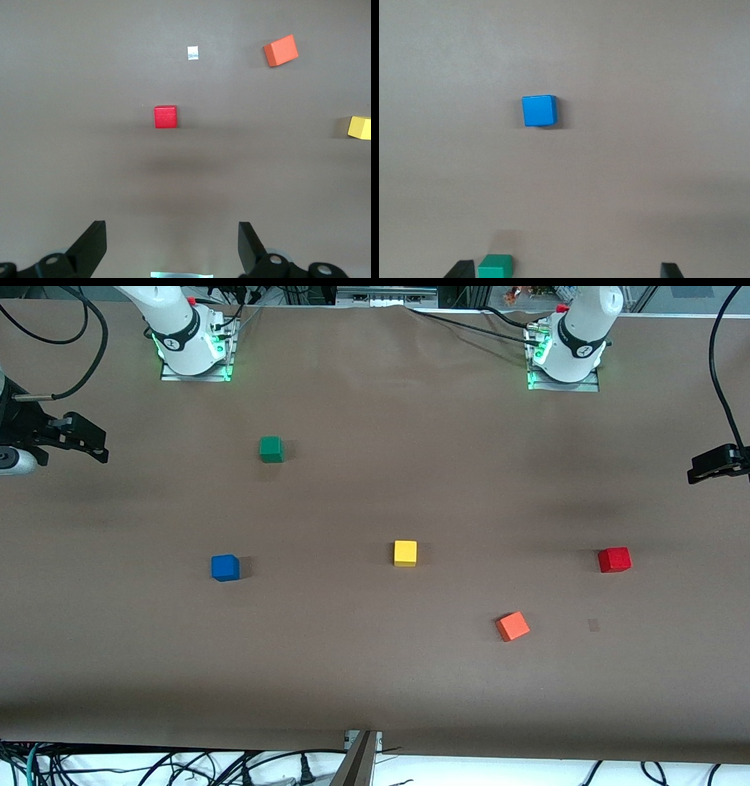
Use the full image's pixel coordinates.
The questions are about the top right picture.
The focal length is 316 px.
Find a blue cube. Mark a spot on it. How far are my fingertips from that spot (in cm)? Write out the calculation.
Where the fingertips would meet: at (570, 270), depth ≈ 16.4 cm
Blue cube: at (538, 112), depth ≈ 52.2 cm
Ahead = object depth - fingertip depth = 52.2 - 16.4 = 35.8 cm
Right of the fingertips ≈ -7.7 cm
Down from the fingertips ≈ -13.3 cm
Distance = √(ahead² + right² + down²) = √(35.8² + (-7.7)² + (-13.3)²) = 39.0 cm
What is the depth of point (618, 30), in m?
0.545
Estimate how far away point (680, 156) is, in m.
0.579
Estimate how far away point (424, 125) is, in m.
0.585
